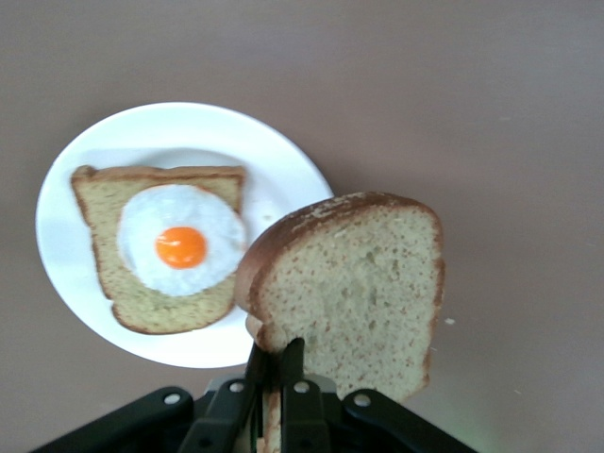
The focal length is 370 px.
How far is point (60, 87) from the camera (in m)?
0.255
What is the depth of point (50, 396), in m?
0.368
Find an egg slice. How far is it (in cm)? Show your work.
Pixel: (166, 246)
Edge pixels: (117, 240), (244, 240)
Span in the image = 244 - 117 = 127 px
True span ≈ 8.9 cm
Distance = focal length * true span / span in the image = 370 * 8.9 / 127 = 25.9 cm
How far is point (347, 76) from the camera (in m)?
0.267
